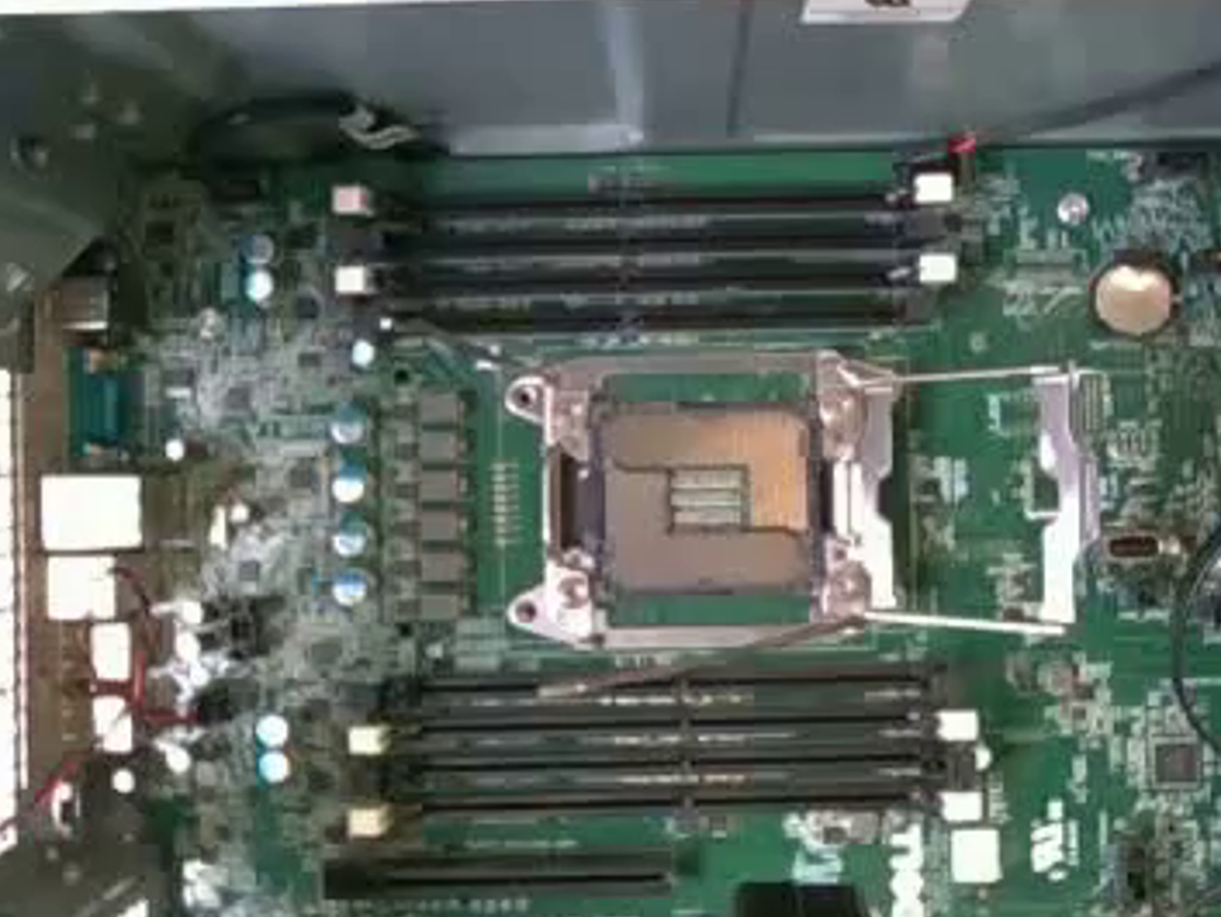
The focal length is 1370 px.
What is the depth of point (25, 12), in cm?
21.0
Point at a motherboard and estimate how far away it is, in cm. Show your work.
Location: (655, 531)
Endpoints: (102, 671), (1170, 580)
Span in the image = √((1170 − 102)² + (671 − 580)²) = 1072 px
Actual span ≈ 27.6 cm
Depth = focal length × actual span / span in the image = 1370 × 27.6 / 1072 = 35.3 cm
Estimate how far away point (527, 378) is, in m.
0.36
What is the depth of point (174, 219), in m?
0.36
